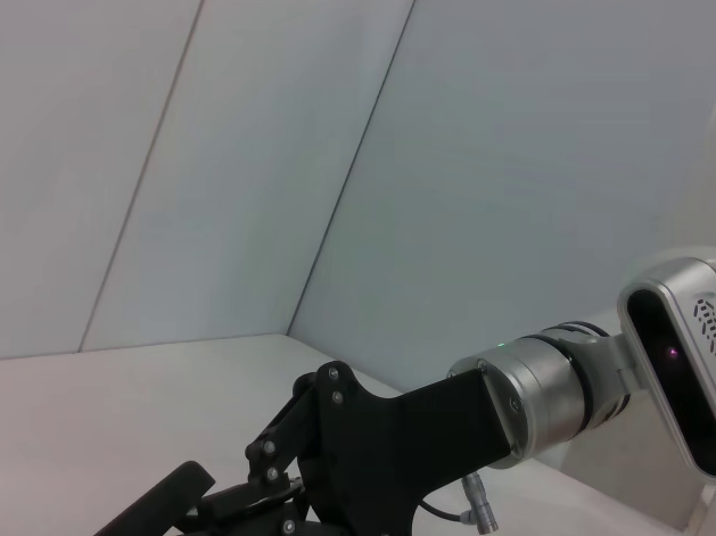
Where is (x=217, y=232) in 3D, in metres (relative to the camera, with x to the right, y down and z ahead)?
(-0.144, -0.036, 0.712)

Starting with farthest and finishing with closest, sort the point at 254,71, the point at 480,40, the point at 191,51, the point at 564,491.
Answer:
the point at 480,40, the point at 564,491, the point at 254,71, the point at 191,51

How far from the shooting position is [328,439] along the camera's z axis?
0.894 feet

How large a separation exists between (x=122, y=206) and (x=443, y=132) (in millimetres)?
456

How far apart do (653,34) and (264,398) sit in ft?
1.967

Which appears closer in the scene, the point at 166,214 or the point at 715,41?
the point at 166,214

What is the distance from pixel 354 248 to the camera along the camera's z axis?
3.054ft

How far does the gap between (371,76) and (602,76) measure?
0.908ft

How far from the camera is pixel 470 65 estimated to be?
0.879m

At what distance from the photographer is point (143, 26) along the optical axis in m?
0.521

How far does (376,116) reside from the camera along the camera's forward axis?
0.923 meters

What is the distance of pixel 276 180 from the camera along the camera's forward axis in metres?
0.774

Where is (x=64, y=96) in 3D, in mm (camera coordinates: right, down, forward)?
(-203, -119, 481)

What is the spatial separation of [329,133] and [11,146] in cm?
43.7

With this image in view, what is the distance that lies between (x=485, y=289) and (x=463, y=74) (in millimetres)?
274

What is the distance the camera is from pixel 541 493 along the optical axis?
72.7 centimetres

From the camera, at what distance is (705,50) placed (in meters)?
0.790

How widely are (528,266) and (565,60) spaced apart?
0.250 metres

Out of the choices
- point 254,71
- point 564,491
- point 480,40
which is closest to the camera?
point 254,71

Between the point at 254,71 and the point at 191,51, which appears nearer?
the point at 191,51

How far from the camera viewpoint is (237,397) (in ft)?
2.129

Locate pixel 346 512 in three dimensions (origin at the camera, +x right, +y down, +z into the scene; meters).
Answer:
(-0.004, 0.093, 0.264)

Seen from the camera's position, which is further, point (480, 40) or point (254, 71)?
point (480, 40)
